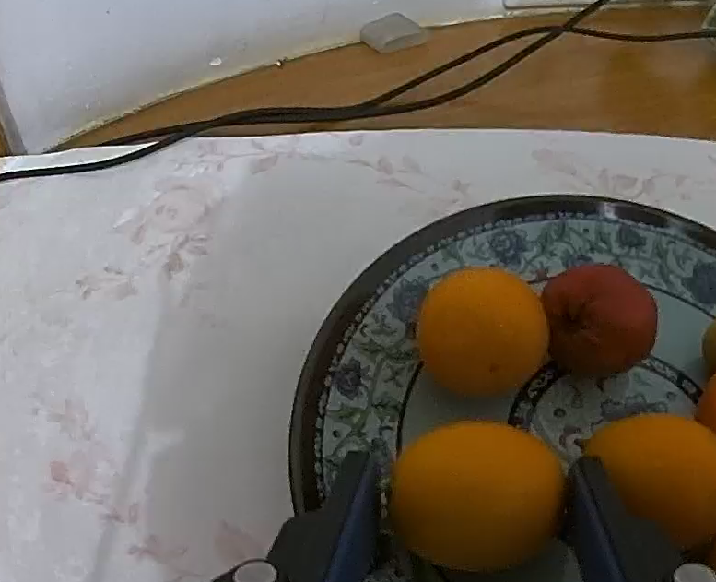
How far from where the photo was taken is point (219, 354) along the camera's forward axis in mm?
170

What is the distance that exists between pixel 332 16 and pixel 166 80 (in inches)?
4.12

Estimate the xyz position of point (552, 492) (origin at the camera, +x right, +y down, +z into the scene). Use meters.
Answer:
(0.038, 0.040, 0.102)

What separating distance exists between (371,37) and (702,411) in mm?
288

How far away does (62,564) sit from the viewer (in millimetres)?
125

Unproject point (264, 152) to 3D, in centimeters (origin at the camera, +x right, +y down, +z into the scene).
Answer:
(-4.4, -6.2, 24.8)

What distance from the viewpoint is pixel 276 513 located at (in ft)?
0.442

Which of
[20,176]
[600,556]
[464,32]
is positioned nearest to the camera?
[600,556]

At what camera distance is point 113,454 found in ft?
0.485

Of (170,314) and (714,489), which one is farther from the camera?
(170,314)

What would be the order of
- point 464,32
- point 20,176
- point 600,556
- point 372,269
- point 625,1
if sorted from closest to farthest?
point 600,556 → point 372,269 → point 20,176 → point 464,32 → point 625,1

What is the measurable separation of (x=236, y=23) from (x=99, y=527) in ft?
0.874

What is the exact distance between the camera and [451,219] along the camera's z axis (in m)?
0.175

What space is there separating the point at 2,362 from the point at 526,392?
177mm

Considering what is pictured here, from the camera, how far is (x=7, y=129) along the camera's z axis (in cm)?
26.0

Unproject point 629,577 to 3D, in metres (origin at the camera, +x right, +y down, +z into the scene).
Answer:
(0.039, 0.043, 0.070)

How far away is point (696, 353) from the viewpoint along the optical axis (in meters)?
0.152

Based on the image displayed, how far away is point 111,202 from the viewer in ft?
0.749

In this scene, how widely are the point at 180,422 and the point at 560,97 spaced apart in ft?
0.803

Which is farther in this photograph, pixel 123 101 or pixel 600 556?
pixel 123 101

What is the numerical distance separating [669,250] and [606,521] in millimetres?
122

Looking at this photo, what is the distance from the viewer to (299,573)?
8.0cm
